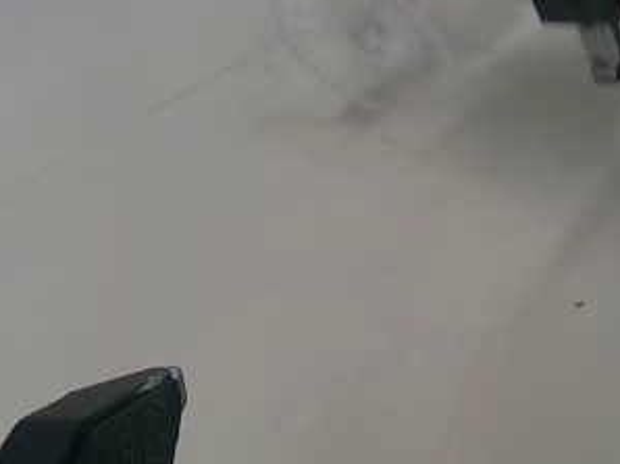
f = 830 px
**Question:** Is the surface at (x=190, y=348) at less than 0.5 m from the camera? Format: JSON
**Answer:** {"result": true}

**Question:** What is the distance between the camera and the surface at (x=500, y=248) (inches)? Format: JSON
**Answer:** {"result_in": 10.2}

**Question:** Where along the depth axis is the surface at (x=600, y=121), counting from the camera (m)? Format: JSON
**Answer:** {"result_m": 0.314}

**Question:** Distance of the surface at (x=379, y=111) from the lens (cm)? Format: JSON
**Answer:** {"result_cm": 32.5}

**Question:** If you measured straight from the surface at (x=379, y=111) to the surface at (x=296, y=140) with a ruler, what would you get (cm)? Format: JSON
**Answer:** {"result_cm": 3.7}

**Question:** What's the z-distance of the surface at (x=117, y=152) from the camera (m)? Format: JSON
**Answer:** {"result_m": 0.309}

